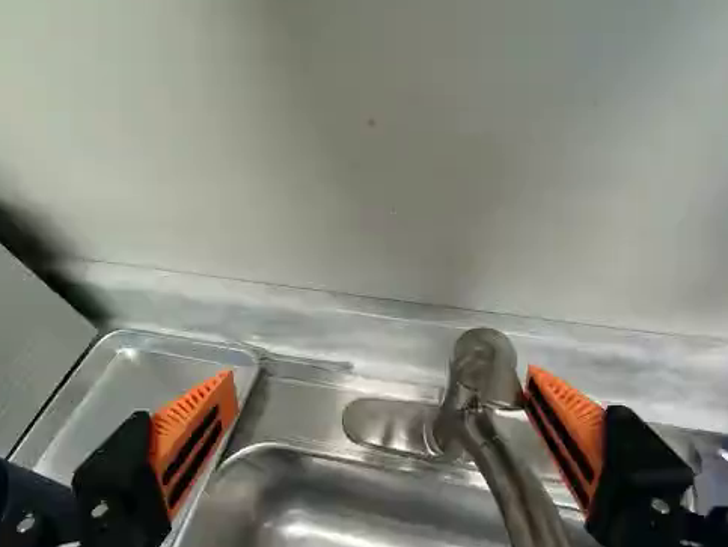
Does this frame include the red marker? No
